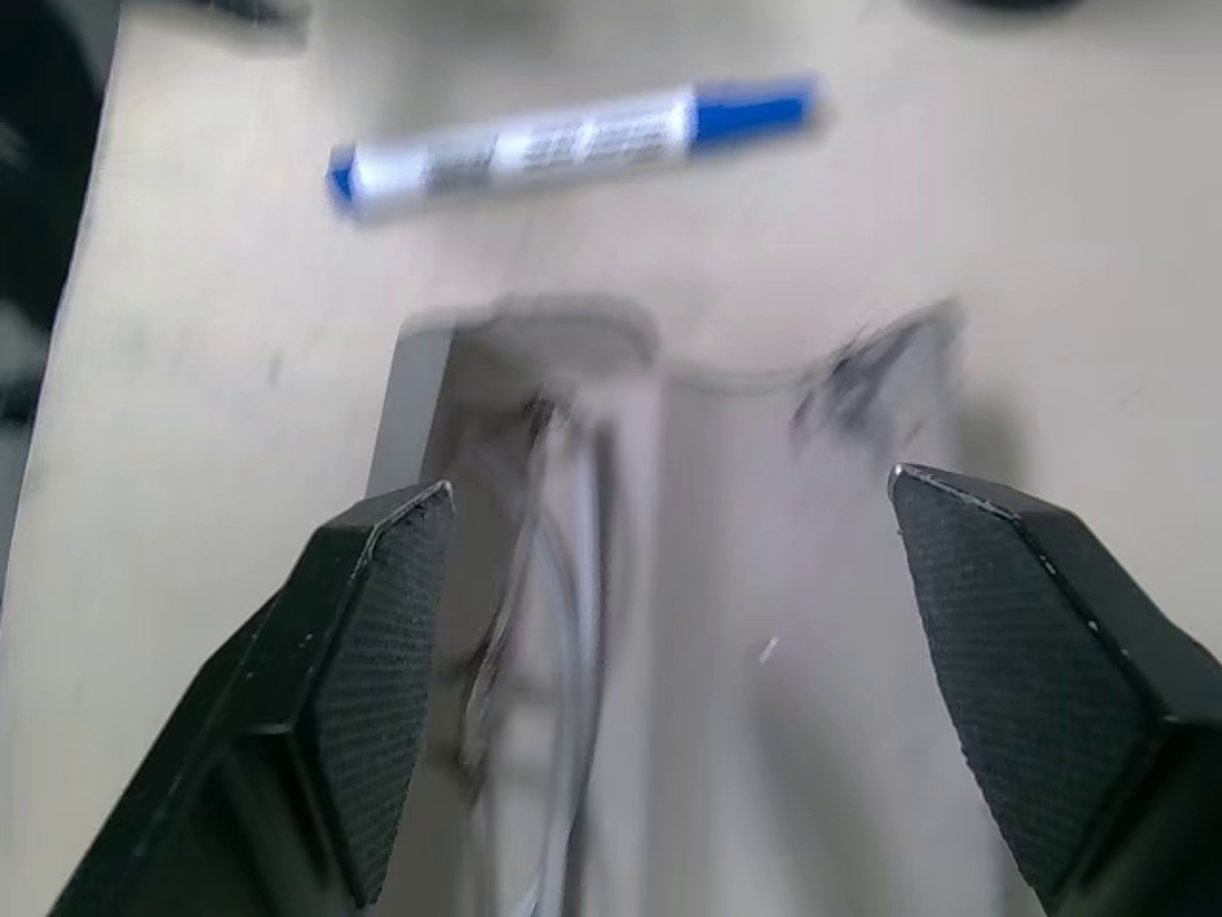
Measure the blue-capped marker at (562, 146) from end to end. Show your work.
Physical span ≈ 12.6 cm
Opposite edges: (331, 186), (811, 104)
Span in pixels = √((811 - 331)² + (186 - 104)²) = 487 px
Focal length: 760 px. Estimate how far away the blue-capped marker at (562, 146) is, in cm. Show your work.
Depth = focal length × physical span / span in pixels = 760 × 12.6 / 487 = 19.7 cm
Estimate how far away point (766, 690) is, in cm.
15.0
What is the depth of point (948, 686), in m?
0.090
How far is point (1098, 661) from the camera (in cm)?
6.3
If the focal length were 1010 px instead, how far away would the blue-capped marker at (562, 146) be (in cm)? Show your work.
Depth = focal length × physical span / span in pixels = 1010 × 12.6 / 487 = 26.1 cm
